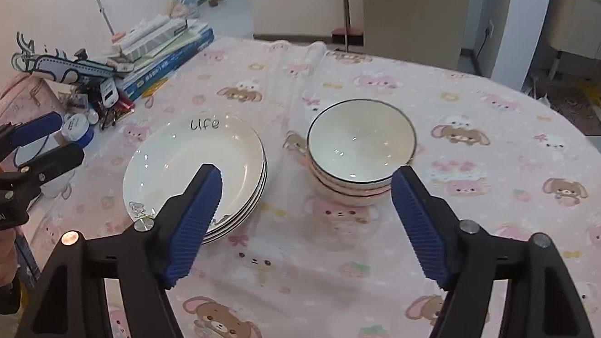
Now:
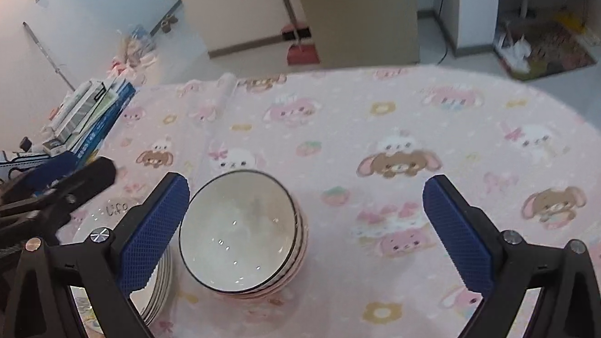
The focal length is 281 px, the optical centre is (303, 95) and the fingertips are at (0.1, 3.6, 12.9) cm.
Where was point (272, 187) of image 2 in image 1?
[397, 117]
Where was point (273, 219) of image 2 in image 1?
[384, 142]
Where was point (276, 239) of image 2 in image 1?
[384, 156]
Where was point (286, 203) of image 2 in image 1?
[407, 130]
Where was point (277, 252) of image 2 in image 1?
[383, 165]
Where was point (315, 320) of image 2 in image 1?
[394, 238]
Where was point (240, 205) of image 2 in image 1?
[361, 125]
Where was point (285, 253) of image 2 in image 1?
[393, 168]
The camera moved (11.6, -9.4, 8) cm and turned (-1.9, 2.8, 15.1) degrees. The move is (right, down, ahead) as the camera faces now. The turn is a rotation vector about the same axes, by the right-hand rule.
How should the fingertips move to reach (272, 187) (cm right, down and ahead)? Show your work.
In image 1: (397, 117)
Lens distortion: small
Without the rotation = (397, 117) rotated by (1.9, -2.8, -15.1) degrees = (383, 84)
Parallax in x = 383 - 272 = 111 px
Pixels from centre = 383 - 303 = 80 px
Depth = (focal length * move right - pixels from centre * move ahead) / parallax = (281 * 11.6 - 80 * 8) / 111 = (3259.6 - 640) / 111 = 2619.6 / 111 = 23.6 cm
Right of the camera ≈ -2.7 cm
Down from the camera ≈ 8.1 cm
From the fingertips = (right, down, depth) - fingertips = (-2.7, 8.1, 23.6) - (0.1, 3.6, 12.9) = (-2.8, 4.5, 10.7) cm
Between the fingers? no
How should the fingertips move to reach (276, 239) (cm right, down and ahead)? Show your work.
In image 1: (384, 156)
Lens distortion: too large to triangulate
Depth ≈ 21.2 cm
Right of the camera ≈ -2.3 cm
Down from the camera ≈ 12.0 cm
From the fingertips = (right, down, depth) - fingertips = (-2.3, 12.0, 21.2) - (0.1, 3.6, 12.9) = (-2.4, 8.4, 8.3) cm
Between the fingers? no
